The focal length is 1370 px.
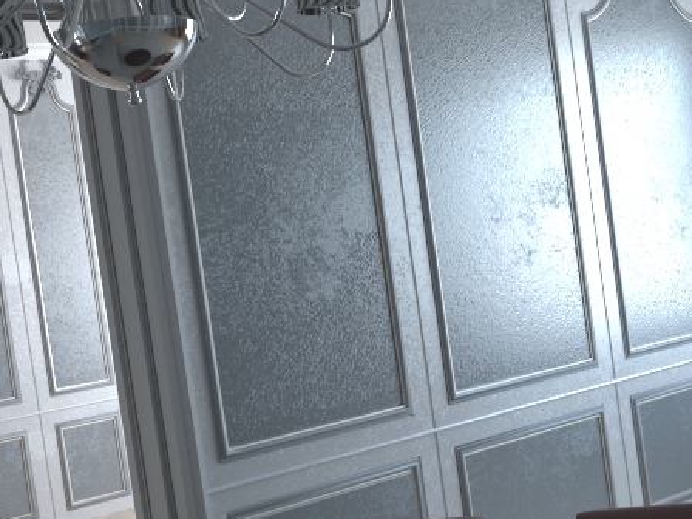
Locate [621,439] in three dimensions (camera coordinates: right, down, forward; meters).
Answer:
(1.13, 0.74, 5.55)

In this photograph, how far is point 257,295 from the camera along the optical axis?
445 centimetres

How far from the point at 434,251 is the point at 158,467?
1284 millimetres

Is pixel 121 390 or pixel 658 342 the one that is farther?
pixel 658 342

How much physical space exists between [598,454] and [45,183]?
398 centimetres

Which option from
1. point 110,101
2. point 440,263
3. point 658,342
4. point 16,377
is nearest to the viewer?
point 110,101

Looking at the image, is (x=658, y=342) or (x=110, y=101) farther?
(x=658, y=342)

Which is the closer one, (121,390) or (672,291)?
(121,390)

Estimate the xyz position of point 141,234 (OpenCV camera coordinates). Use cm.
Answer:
(-62, -8, 426)

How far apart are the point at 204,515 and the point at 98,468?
400cm

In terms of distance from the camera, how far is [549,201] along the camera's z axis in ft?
17.6

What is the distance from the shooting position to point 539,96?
539cm

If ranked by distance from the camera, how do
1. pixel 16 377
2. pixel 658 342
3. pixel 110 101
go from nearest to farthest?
pixel 110 101, pixel 658 342, pixel 16 377

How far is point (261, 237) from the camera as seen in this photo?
177 inches

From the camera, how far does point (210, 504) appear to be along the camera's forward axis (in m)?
4.28

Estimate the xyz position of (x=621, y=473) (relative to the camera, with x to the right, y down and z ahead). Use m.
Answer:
(1.13, 0.88, 5.53)

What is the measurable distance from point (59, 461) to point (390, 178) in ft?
12.7

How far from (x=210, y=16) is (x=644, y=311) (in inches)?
91.9

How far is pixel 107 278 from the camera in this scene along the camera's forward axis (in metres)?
4.45

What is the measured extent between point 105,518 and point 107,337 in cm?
105

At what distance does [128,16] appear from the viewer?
2.18 metres

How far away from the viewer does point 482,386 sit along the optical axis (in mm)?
5058

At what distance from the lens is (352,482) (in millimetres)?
4634
